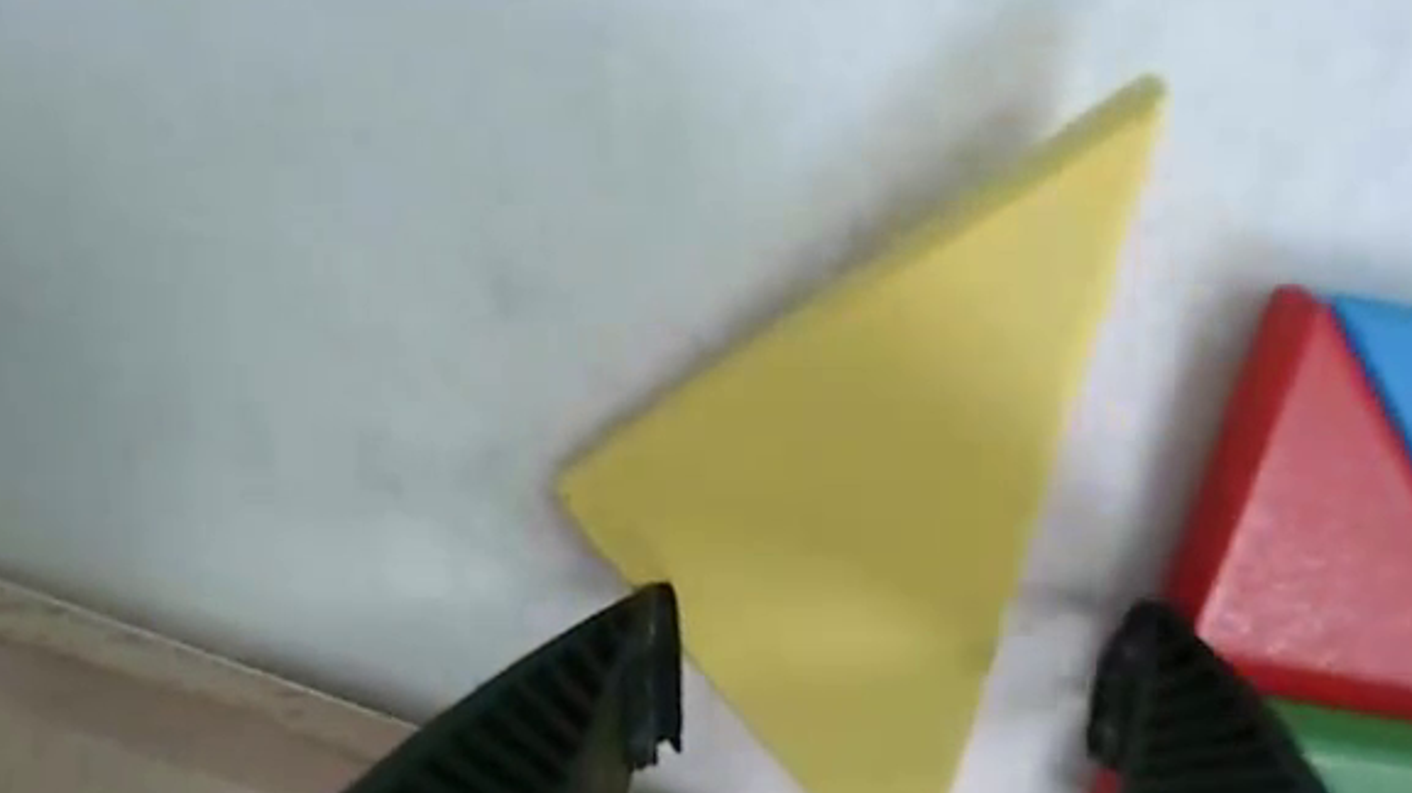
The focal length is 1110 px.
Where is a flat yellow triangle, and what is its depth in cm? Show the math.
Position in the image: (877, 431)
Edge pixels: (679, 381), (1043, 496)
Apparent size = √((1043 − 679)² + (496 − 381)²) = 382 px
Real size ≈ 4.4 cm
Distance from the camera = focal length × real size / apparent size = 1110 × 4.4 / 382 = 12.8 cm
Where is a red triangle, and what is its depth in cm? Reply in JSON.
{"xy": [1332, 507], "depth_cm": 12.3}
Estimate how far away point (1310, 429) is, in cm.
12.0
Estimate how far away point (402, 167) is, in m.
0.126
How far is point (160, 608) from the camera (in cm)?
14.8
